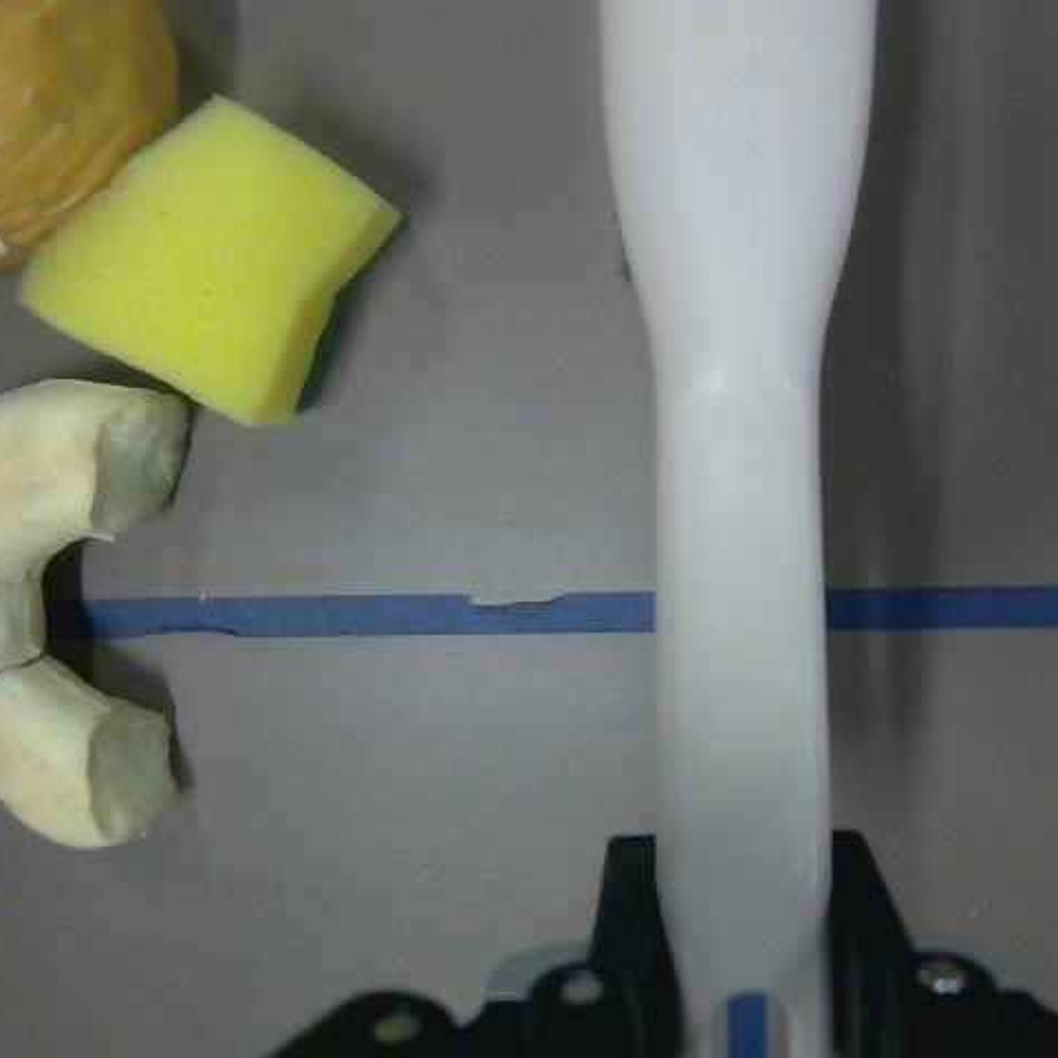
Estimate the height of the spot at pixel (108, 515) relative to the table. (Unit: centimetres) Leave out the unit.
1.9
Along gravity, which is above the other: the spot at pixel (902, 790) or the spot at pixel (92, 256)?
spot at pixel (92, 256)
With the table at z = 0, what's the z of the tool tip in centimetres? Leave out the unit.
8.5
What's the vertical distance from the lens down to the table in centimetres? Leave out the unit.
23.5
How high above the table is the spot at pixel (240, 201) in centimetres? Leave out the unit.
2.7
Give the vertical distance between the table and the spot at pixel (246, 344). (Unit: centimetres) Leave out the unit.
2.7
